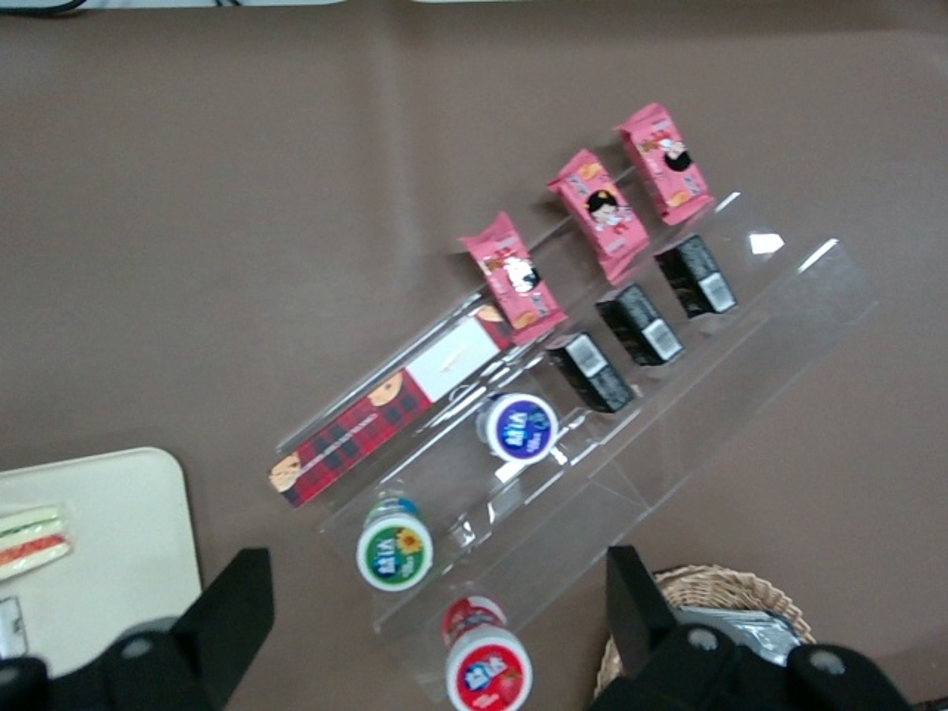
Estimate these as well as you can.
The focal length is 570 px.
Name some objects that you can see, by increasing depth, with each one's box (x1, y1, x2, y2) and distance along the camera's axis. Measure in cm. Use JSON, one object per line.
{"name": "small black box", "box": [547, 332, 635, 413], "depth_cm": 47.6}
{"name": "small black box", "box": [595, 283, 683, 366], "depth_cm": 48.5}
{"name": "red plaid cookie box", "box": [270, 307, 511, 507], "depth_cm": 48.7}
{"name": "small black box", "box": [655, 234, 736, 318], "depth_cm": 49.7}
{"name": "white tray", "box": [0, 447, 200, 675], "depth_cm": 55.1}
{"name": "pink snack packet", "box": [459, 213, 566, 345], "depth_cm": 55.3}
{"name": "pink snack packet", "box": [548, 150, 647, 286], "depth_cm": 56.9}
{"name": "pink snack packet", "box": [616, 104, 714, 225], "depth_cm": 58.4}
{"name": "wicker basket", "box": [594, 566, 815, 696], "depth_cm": 59.6}

